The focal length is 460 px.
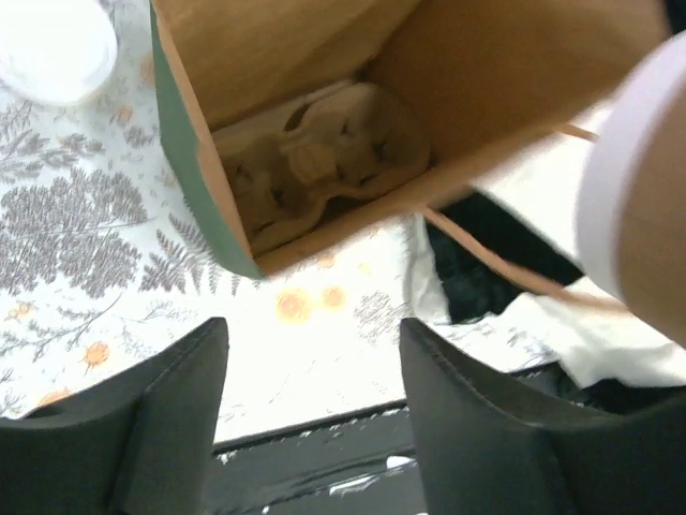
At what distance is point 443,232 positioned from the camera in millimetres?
433

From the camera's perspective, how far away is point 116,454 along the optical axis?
0.209 feet

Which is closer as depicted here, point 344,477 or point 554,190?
point 554,190

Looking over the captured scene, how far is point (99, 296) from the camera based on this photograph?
37.9 cm

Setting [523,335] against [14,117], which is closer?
[14,117]

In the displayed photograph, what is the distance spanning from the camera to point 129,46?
38.3cm

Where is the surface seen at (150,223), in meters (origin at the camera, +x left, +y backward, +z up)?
(0.167, -0.392, 0.029)

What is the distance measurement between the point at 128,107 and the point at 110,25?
0.06 meters

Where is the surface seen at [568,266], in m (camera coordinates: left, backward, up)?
(-0.191, -0.397, -0.008)

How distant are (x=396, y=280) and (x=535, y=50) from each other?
0.26m

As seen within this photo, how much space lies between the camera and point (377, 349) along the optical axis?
1.545ft

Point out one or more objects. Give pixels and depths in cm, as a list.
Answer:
- loose white lid (43, 48): 33.7 cm
- pulp cup carrier (327, 161): 41.2 cm

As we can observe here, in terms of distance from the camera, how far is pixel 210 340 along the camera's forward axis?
11.8cm

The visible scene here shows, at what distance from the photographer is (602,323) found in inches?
17.28

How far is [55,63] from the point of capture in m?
0.34

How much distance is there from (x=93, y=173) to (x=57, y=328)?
0.13 m

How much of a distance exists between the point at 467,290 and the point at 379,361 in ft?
0.37

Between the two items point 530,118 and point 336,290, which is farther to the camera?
point 336,290
